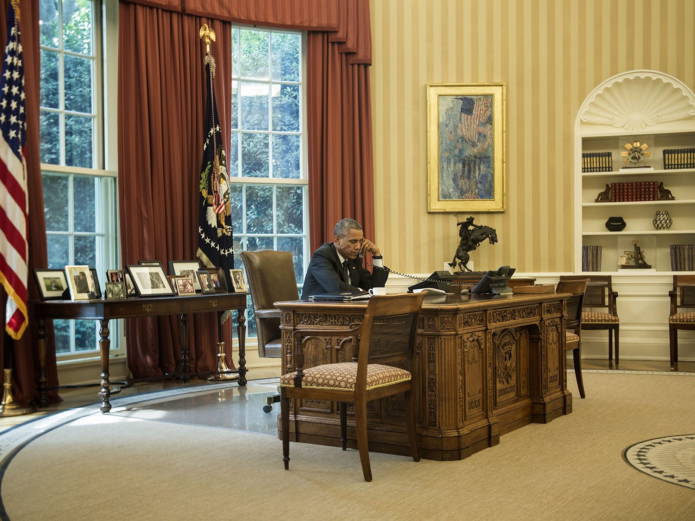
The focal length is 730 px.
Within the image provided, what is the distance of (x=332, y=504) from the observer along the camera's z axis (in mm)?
3002

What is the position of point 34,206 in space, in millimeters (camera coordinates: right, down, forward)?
(-2371, -413, 5502)

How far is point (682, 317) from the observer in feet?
23.0

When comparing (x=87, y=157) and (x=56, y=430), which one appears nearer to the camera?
(x=56, y=430)

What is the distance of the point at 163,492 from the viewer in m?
3.19

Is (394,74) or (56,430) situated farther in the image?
(394,74)

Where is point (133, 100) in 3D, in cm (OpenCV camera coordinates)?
(-186, -139, 629)

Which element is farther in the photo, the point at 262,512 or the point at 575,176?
the point at 575,176

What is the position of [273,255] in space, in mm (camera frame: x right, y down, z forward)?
(-550, -37, 5353)

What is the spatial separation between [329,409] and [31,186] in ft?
9.96

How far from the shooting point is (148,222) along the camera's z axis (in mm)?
6340

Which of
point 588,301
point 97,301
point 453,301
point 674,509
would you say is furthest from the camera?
point 588,301

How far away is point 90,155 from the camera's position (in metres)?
6.35

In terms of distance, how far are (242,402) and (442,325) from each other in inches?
87.9

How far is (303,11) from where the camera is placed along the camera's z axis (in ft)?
23.9

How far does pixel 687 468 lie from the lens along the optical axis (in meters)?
3.45

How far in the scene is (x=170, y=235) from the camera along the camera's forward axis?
21.5ft

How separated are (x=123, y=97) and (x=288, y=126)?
1.86 metres

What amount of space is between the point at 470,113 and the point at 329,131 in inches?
61.5

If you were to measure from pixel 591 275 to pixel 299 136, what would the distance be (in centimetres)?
337

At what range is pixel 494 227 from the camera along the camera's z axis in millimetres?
7770

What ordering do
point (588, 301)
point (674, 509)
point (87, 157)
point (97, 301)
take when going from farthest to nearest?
point (588, 301)
point (87, 157)
point (97, 301)
point (674, 509)

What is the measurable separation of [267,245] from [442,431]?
407 centimetres
